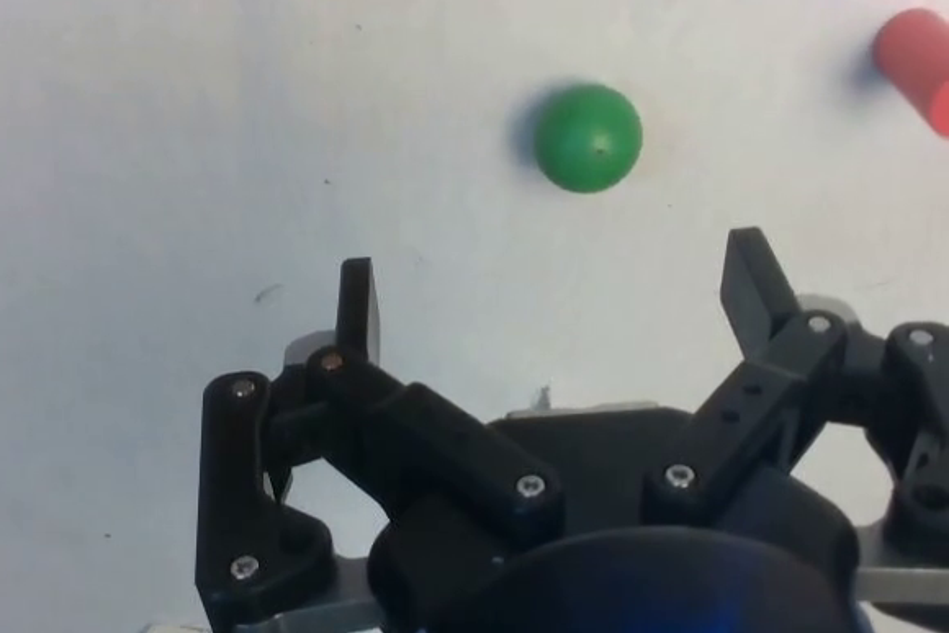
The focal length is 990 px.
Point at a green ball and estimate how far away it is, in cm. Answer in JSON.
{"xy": [586, 133], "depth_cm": 40.0}
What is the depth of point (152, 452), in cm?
56.5
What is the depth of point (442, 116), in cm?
43.2
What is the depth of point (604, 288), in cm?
49.2
